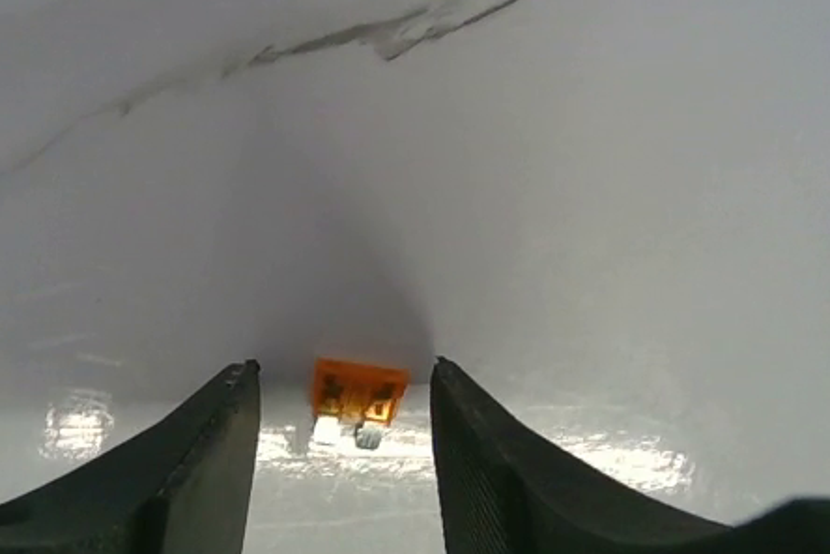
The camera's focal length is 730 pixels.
* **viewer distance to the small loose orange fuse at (357, 397):** 15.4 centimeters
* **sideways offset of the small loose orange fuse at (357, 397) from fingertips:** Right by 0.9 centimeters
